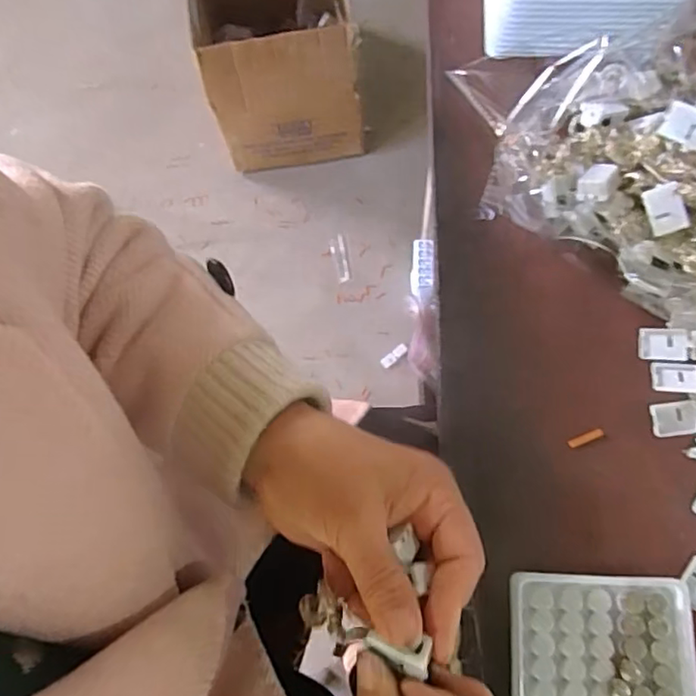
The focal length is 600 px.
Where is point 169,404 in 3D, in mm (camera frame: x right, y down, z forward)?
(-90, 30, 316)

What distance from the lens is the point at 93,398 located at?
25.6 centimetres

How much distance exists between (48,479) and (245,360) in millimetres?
109

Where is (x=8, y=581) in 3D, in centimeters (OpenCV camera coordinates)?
(-11.2, 7.9, 20.7)

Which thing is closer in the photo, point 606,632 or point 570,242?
point 606,632

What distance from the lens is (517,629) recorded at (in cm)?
31.6

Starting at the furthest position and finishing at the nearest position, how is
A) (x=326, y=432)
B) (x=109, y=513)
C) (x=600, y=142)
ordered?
(x=600, y=142) → (x=326, y=432) → (x=109, y=513)

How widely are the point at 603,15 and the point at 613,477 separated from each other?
1.017 ft

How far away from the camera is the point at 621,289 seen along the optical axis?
0.380 metres

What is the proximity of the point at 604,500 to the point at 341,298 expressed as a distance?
86.9cm

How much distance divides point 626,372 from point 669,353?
0.028 meters

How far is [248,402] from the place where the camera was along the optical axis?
11.49 inches

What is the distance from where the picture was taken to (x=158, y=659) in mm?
249

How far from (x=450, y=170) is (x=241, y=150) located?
2.895 ft

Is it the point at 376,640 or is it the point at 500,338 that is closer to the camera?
the point at 376,640

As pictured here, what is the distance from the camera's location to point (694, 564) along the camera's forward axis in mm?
325

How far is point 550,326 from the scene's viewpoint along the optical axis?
383 mm

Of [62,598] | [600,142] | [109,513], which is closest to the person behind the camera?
[62,598]

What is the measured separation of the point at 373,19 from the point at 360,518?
1.487m

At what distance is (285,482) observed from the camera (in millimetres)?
276

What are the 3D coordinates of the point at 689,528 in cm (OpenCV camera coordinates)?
(20.4, 10.7, 33.4)

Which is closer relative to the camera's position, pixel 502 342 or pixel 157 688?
pixel 157 688

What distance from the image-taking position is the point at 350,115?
115.6 cm
